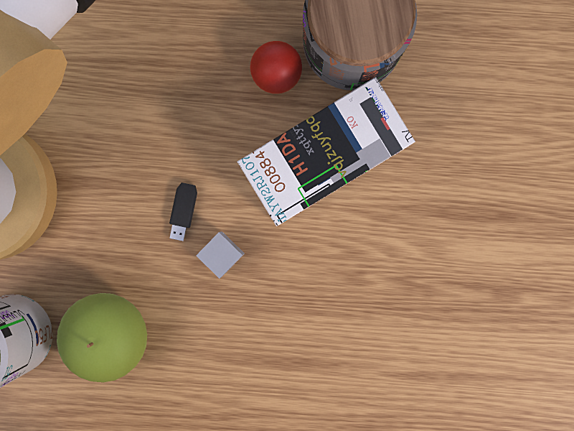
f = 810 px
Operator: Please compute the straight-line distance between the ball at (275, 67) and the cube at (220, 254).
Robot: 15.7 cm
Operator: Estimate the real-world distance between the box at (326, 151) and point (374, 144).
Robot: 3.7 cm
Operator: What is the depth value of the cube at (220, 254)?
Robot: 66.3 cm
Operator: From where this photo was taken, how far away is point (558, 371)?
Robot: 68.4 cm
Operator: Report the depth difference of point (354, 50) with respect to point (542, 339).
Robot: -10.9 cm
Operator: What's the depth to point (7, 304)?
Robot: 63.6 cm
